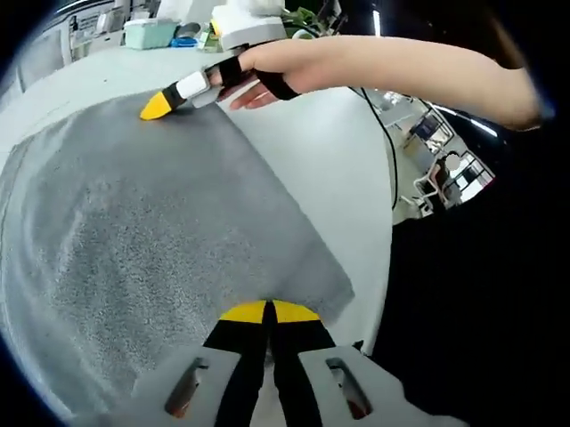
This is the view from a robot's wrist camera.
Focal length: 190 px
please estimate depth for the point at column 160, row 238
a: 4 in b: 1 in c: 9 in d: 2 in
a
Can you tell me whether the point at column 327, row 256 or the point at column 234, row 261 is closer to the camera?
a: the point at column 234, row 261 b: the point at column 327, row 256
a
Of the point at column 327, row 322 and the point at column 178, row 358, is the latter farther from the camera?
a: No b: Yes
a
Measure the straight-line distance from the point at column 327, row 322 to the point at column 160, row 238.
a: 3 in b: 5 in
b
What's the camera's distance to the point at column 139, row 184?
a: 7 in b: 4 in
b
